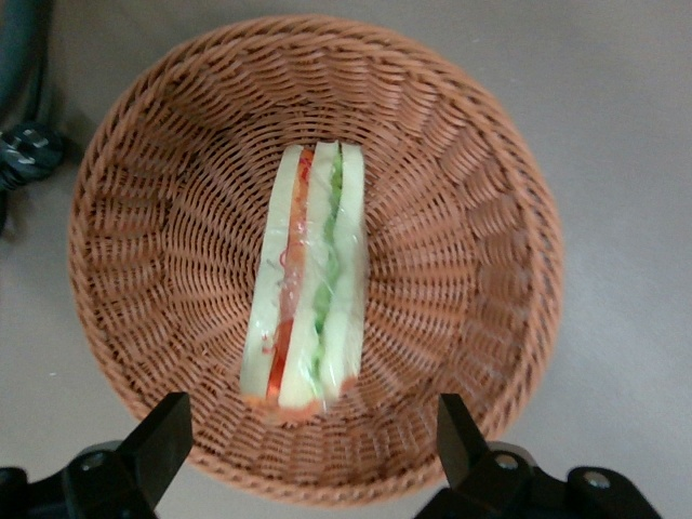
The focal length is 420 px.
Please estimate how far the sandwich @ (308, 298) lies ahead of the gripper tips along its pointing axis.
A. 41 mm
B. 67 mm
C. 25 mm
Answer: A
